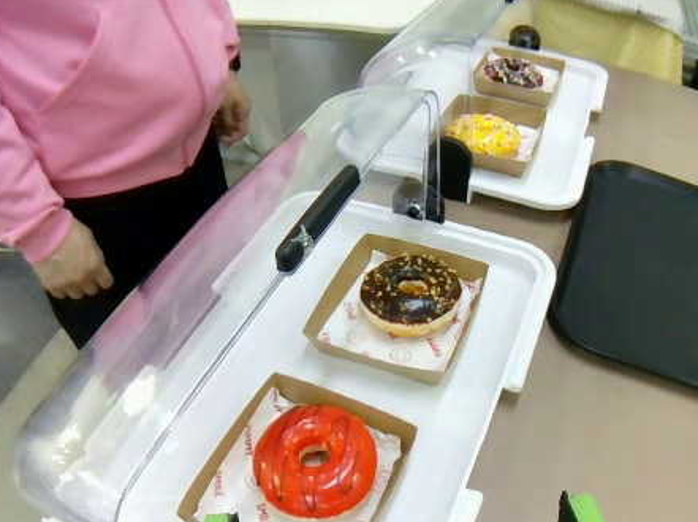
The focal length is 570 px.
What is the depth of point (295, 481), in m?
0.402
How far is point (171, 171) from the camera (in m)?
0.747
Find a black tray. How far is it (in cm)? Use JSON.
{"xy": [667, 282], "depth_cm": 56.2}
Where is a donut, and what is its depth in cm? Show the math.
Location: (309, 487)
Opposite edges: (254, 461), (375, 461)
Size in pixels = 375 − 254 = 121 px
Real size ≈ 9.0 cm
Distance = focal length × real size / size in pixels = 570 × 9.0 / 121 = 42.4 cm
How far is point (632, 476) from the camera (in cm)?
43.0
